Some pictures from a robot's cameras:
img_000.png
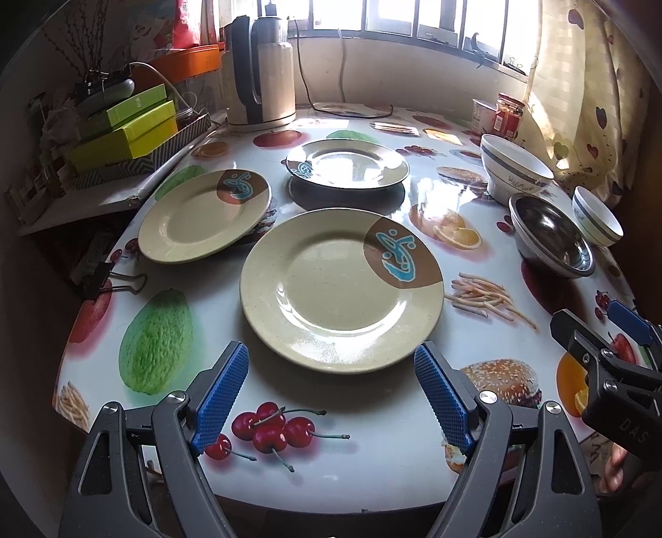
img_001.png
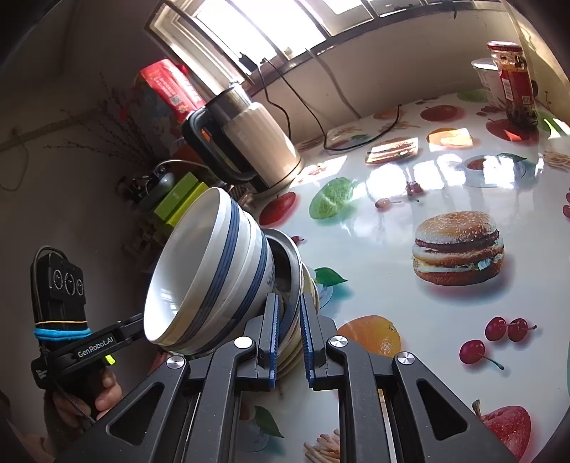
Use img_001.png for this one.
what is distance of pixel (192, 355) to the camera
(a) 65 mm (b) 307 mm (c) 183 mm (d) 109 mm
d
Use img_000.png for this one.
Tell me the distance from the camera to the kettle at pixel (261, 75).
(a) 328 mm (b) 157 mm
a
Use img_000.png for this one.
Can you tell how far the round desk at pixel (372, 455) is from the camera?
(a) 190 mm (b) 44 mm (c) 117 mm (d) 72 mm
c
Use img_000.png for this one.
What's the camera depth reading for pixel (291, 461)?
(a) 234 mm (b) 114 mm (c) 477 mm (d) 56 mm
b
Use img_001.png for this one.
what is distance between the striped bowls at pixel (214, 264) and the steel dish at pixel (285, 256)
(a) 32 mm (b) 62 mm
b
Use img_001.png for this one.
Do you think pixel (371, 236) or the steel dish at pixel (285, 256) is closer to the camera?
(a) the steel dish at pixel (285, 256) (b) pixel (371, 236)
a
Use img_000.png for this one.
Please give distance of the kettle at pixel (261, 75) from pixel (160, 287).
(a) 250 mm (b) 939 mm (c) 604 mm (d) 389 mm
d
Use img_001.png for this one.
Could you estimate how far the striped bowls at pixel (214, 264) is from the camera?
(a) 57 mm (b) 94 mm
b
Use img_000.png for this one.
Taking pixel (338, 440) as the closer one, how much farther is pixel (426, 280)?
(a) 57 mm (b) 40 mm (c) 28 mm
a
